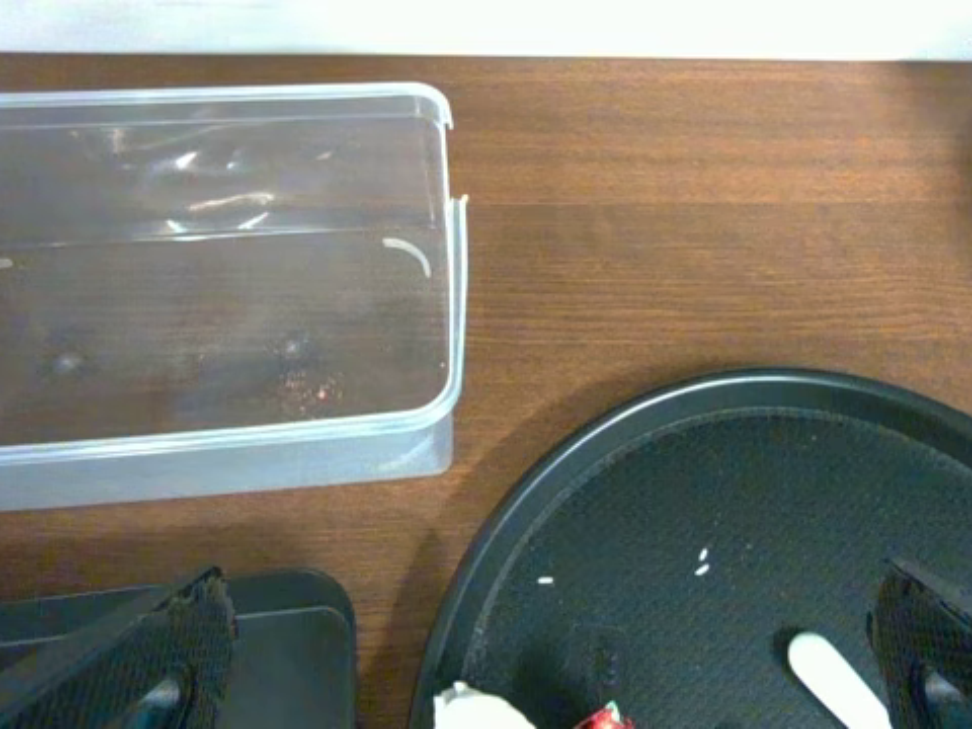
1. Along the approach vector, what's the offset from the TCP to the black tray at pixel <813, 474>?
8.4 inches.
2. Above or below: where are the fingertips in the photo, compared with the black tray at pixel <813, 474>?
Below.
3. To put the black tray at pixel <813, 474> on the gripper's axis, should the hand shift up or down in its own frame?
Down.
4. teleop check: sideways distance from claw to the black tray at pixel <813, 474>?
Right 5.3 inches.
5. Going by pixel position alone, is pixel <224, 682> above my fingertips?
No.
